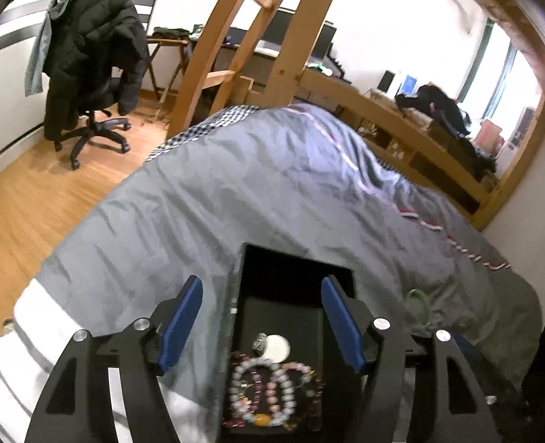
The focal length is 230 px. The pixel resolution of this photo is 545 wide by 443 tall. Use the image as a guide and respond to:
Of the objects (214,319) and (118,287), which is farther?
(214,319)

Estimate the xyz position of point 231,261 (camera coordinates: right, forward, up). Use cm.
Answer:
(-4.4, 23.4, -4.3)

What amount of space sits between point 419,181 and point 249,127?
725 mm

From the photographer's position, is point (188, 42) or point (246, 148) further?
point (188, 42)

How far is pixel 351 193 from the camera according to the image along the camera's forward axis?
0.44 metres

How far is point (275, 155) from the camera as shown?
0.34 meters

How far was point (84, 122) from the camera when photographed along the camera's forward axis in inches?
38.69

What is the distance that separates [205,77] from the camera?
0.42 meters

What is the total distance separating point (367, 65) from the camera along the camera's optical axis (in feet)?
4.61

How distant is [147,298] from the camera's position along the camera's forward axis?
0.526 feet

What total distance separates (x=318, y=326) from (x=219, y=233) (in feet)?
0.50

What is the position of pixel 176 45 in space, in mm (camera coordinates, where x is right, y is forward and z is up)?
(-648, 1106, 1232)

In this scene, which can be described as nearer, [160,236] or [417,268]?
[160,236]

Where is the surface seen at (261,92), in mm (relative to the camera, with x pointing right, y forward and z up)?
(-33, 683, 441)

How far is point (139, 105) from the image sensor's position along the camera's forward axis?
166.7 centimetres

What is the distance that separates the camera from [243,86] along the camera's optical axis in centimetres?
66.7

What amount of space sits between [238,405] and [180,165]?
0.871 feet

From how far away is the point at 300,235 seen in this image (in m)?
0.30

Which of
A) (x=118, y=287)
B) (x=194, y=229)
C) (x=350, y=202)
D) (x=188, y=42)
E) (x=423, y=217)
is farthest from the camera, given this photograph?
(x=188, y=42)

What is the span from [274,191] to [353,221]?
167 mm

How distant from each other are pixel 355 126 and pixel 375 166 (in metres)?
1.32

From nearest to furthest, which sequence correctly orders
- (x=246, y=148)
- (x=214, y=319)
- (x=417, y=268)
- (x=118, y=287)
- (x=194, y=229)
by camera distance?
(x=118, y=287) < (x=214, y=319) < (x=194, y=229) < (x=246, y=148) < (x=417, y=268)

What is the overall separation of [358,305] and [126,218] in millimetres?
205
